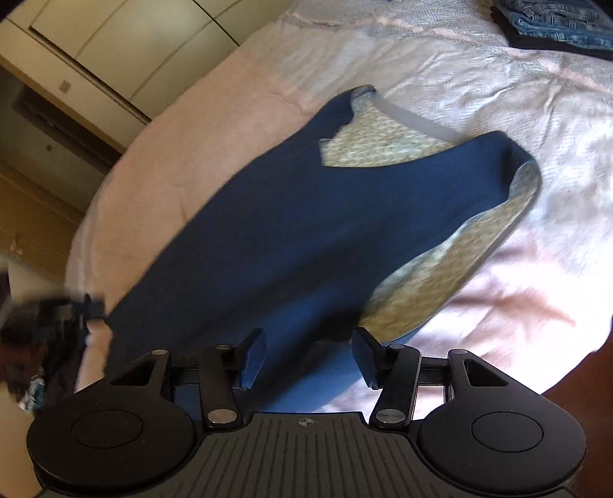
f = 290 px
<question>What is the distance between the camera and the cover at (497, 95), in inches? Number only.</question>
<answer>8.7</answer>
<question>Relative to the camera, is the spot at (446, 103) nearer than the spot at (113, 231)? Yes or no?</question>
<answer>Yes.</answer>
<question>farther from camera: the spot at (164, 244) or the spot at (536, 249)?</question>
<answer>spot at (164, 244)</answer>
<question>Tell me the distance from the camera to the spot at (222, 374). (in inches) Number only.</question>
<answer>3.0</answer>
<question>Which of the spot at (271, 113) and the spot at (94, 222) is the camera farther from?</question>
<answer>spot at (94, 222)</answer>
